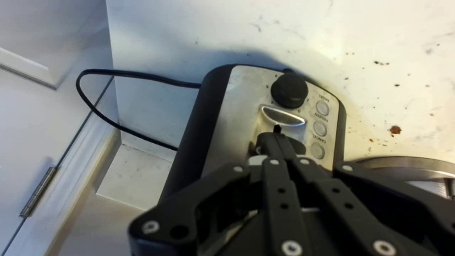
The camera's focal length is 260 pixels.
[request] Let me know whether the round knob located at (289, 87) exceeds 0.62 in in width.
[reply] Yes
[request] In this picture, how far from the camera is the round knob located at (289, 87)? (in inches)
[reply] 7.9 in
